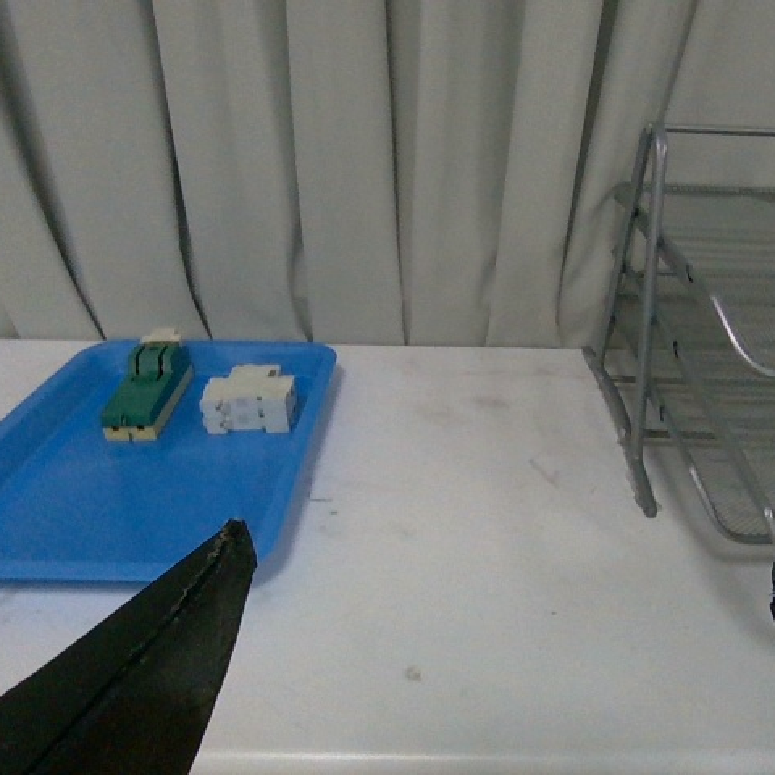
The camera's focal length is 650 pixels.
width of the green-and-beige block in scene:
5 centimetres
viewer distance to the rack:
51 centimetres
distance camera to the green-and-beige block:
59 centimetres
